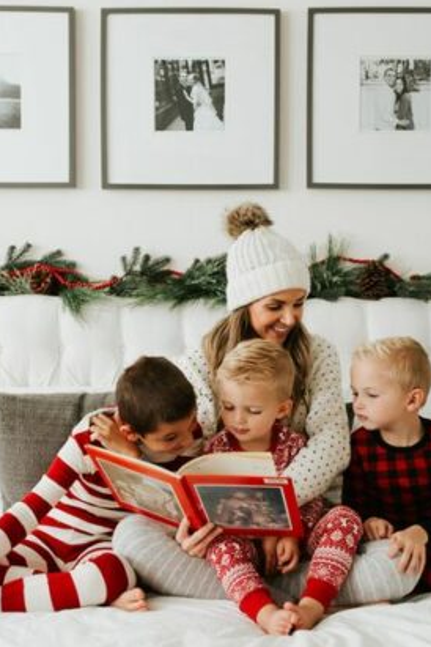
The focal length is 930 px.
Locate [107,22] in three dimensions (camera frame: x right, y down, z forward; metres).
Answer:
(-0.29, -0.82, 2.55)

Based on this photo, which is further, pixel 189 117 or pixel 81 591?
pixel 189 117

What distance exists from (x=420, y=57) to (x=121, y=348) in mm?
1137

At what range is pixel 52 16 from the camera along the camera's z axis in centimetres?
255

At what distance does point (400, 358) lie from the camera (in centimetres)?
181

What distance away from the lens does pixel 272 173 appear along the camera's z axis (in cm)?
257

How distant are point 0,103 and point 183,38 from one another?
1.75 ft

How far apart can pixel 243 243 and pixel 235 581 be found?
2.60 feet

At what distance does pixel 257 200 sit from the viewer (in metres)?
2.59

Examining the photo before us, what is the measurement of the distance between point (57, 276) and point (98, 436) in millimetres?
878

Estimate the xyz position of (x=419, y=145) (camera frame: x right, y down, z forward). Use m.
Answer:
(0.56, -0.49, 2.56)

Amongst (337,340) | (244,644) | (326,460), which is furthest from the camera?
(337,340)

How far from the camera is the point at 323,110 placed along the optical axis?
256cm

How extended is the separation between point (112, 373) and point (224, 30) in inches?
38.6

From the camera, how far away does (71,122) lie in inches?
101

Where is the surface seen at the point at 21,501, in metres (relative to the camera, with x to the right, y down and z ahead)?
(-0.39, 0.35, 1.84)

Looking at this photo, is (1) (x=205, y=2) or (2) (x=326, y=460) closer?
(2) (x=326, y=460)

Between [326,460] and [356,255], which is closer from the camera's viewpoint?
[326,460]

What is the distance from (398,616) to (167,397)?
55 cm

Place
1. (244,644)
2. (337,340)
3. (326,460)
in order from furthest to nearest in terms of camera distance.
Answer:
(337,340) > (326,460) > (244,644)

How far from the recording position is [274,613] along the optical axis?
1.44m

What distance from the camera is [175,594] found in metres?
1.64

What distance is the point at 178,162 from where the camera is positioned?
8.46ft
